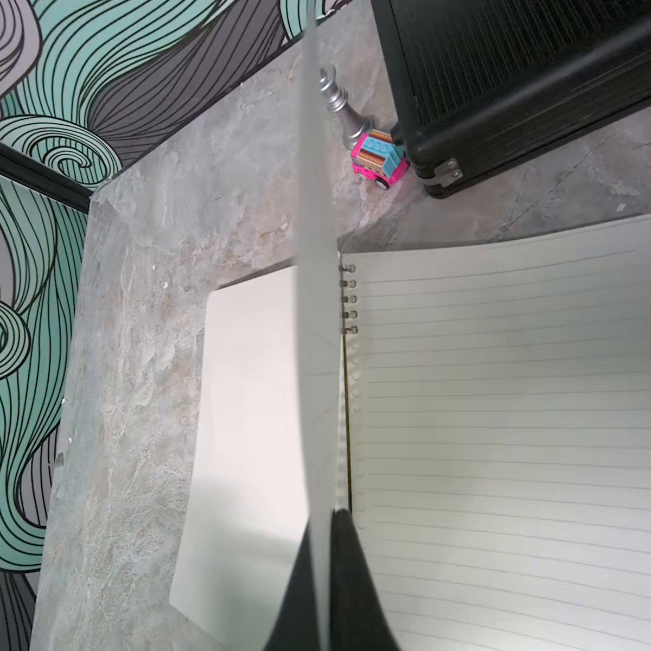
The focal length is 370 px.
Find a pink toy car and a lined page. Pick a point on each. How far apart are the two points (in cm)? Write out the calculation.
Pink toy car: pixel (378, 161), depth ~ 27.5 cm
Lined page: pixel (537, 505), depth ~ 20.4 cm
Gap across the image ~ 22.2 cm
Depth gap = 27.5 - 20.4 = 7.1 cm
Distance = sqrt(gap across the image**2 + depth gap**2) = sqrt(22.2**2 + 7.1**2) = 23.3 cm
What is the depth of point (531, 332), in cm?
22.5
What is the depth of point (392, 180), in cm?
29.2
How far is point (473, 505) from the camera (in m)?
0.219
